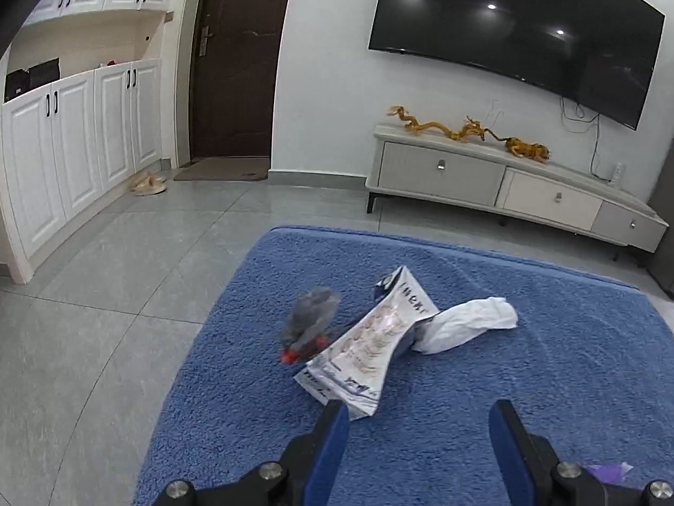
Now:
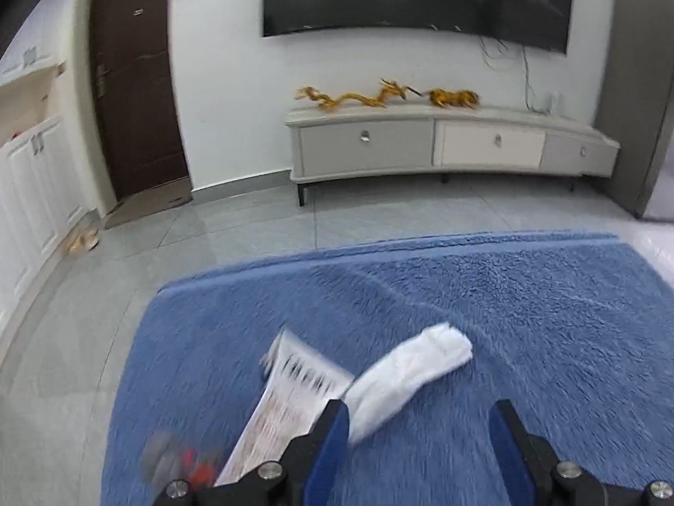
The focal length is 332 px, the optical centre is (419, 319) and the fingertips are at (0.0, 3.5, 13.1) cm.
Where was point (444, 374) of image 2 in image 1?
[494, 333]
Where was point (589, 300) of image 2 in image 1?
[604, 322]
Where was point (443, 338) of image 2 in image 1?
[500, 306]
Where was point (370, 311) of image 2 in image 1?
[448, 284]
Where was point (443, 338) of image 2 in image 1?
[501, 306]
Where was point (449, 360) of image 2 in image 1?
[502, 321]
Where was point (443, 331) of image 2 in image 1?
[501, 302]
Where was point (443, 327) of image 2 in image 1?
[501, 300]
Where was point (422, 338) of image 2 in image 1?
[488, 301]
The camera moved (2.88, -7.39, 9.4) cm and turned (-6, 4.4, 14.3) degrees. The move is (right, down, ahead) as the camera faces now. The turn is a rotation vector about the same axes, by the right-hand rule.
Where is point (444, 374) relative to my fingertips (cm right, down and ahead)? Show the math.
Same point in image 1: (494, 333)
Lens distortion: small
With the camera's turn undone = (494, 333) rotated by (6, -4.4, -14.3) degrees = (465, 283)
Parallax in y = 283 − 374 = -91 px
Pixels from centre = 283 − 319 = -36 px
Depth = (focal length × move down − pixels from centre × move ahead) ÷ parallax = (332 × (-7.39) − (-36) × 9.4) ÷ (-91) = (-2453.48 − (-338.4)) ÷ (-91) = -2115.08 ÷ (-91) = 23.2 cm
Right of the camera = (x − centre x) × depth ÷ focal length = (444 − 419) × 23.2 ÷ 332 = 1.7 cm
Down from the camera = (y − centre y) × depth ÷ focal length = (374 − 319) × 23.2 ÷ 332 = 3.8 cm
From the fingertips = (right, down, depth) − fingertips = (1.7, 3.8, 23.2) − (0.0, 3.5, 13.1) = (1.7, 0.3, 10.1) cm
Would closing now pinch that exact spot? no
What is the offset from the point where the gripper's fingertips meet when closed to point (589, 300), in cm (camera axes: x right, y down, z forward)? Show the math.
Same point in image 1: (604, 322)
Lens distortion: too large to triangulate
Depth ≈ 30.1 cm
Right of the camera ≈ 17.0 cm
Down from the camera ≈ -1.9 cm
From the fingertips = (right, down, depth) − fingertips = (17.0, -1.9, 30.1) − (0.0, 3.5, 13.1) = (17.0, -5.4, 17.0) cm
Would closing now pinch that exact spot? no
